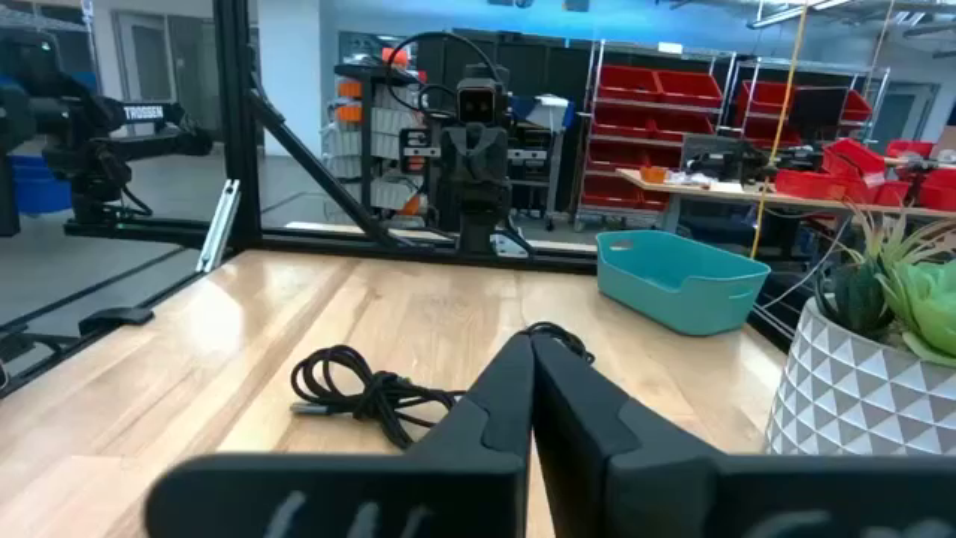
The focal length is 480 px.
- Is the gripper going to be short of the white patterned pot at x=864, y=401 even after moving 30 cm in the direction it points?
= nope
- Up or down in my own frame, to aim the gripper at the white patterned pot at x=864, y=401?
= down
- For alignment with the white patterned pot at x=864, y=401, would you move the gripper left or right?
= right
